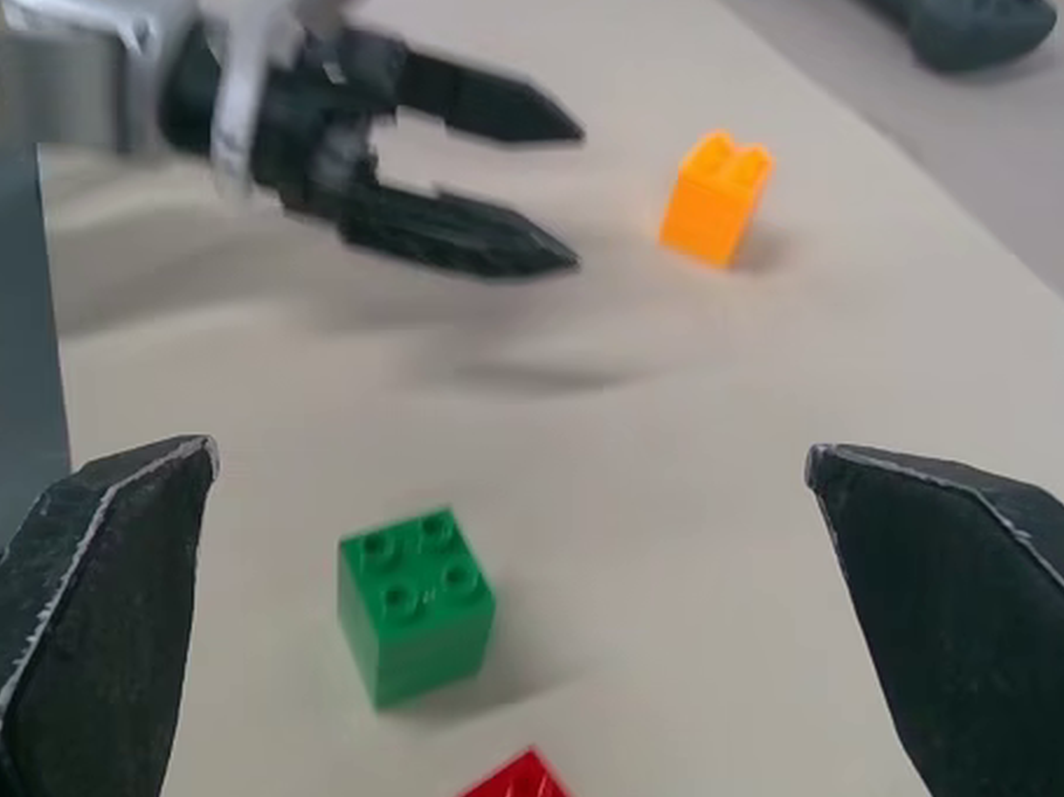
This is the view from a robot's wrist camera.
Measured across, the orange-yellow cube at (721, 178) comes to 3.0 cm.
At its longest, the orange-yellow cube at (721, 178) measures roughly 4.5 cm.
